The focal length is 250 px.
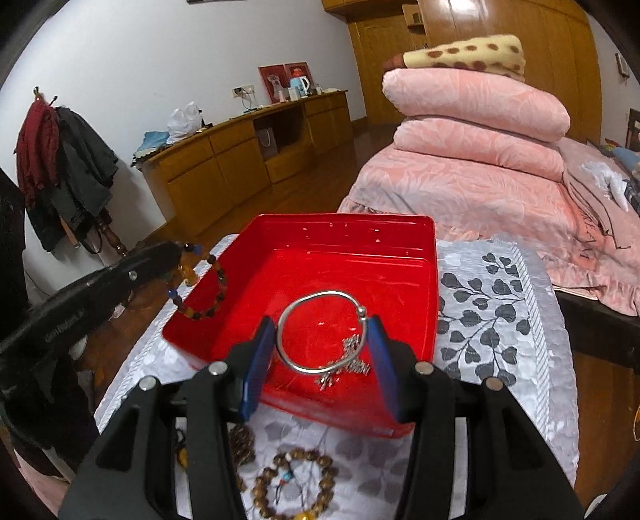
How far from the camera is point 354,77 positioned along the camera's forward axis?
2.990 m

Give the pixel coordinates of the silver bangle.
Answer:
(320, 332)

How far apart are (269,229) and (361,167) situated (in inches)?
69.29

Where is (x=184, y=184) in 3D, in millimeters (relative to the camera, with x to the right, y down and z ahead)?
(-862, -491, 1313)

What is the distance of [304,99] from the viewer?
1.842 metres

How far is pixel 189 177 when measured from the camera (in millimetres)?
1326

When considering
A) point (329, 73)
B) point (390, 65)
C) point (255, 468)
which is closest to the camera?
point (255, 468)

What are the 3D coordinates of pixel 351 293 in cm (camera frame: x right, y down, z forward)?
(3.6, 3.8, 29.6)

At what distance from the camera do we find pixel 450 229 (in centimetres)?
61.0

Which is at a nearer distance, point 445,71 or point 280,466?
point 280,466

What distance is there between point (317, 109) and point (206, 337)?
7.694 ft

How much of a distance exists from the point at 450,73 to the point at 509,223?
49.8cm

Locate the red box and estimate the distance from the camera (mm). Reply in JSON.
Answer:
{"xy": [420, 256], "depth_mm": 304}

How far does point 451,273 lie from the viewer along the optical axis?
0.922 ft

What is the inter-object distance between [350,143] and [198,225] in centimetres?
196.8

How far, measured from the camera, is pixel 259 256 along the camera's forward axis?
1.183 ft

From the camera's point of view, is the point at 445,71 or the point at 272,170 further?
the point at 272,170

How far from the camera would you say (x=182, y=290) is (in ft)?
1.196

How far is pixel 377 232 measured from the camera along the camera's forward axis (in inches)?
12.13
